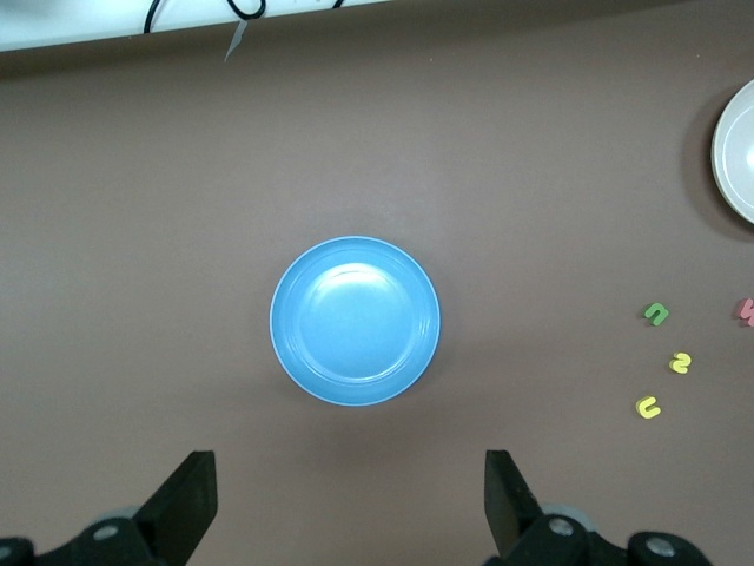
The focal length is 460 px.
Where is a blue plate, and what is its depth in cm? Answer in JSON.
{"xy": [356, 321], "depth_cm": 54.7}
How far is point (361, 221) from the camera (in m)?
0.55
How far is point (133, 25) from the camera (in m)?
0.53
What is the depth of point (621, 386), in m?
0.56
